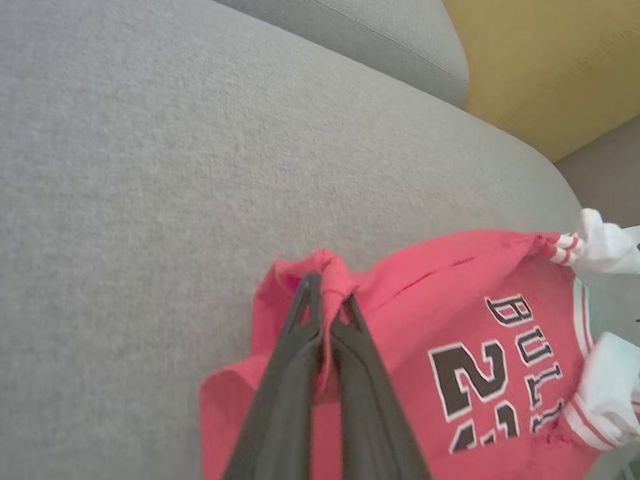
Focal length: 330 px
### Could you check if the spot at pixel (483, 161) is closer to the camera than 300 millimeters?
No.

### Could you check if the spot at pixel (589, 243) is closer to the camera than 600 millimeters?
Yes.

### Could you check if the spot at pixel (595, 17) is closer to the camera than 1300 millimeters?
Yes.

### Could you check if the spot at pixel (189, 311) is closer to the camera than 300 millimeters?
Yes.

### Could you check if the spot at pixel (25, 45) is closer to the camera than 100 millimeters?
No.

### Could you check if the spot at pixel (62, 341) is closer to the camera than 300 millimeters?
Yes.

### Estimate how far from the lens the spot at pixel (631, 419) is.
Approx. 235 millimeters.

